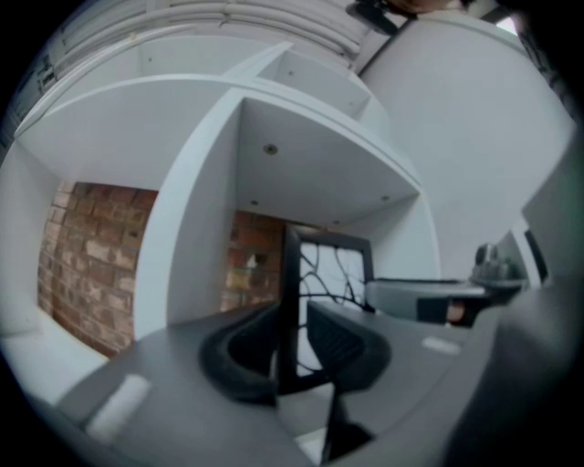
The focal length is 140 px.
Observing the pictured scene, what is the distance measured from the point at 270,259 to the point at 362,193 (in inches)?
10.74

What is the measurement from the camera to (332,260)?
0.128 metres

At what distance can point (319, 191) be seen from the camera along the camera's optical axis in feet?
0.659

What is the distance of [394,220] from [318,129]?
0.195 m

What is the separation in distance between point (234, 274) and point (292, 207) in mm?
219

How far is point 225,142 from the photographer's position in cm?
8.1

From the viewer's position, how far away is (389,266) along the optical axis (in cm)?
20.2

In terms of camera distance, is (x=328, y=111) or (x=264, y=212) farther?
(x=264, y=212)

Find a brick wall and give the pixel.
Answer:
(88, 265)

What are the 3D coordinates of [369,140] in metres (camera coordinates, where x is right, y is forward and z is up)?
(0.083, 0.124, 0.102)

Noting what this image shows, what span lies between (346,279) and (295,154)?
0.467 feet

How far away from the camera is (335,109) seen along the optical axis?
116mm

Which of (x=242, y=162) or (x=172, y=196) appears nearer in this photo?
(x=172, y=196)

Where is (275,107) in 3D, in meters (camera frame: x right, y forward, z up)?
(-0.015, 0.086, 0.100)

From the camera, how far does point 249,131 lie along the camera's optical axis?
0.107 meters

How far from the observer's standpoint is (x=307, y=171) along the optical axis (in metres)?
0.158

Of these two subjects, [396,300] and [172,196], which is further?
[396,300]

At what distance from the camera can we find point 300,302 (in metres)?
0.111
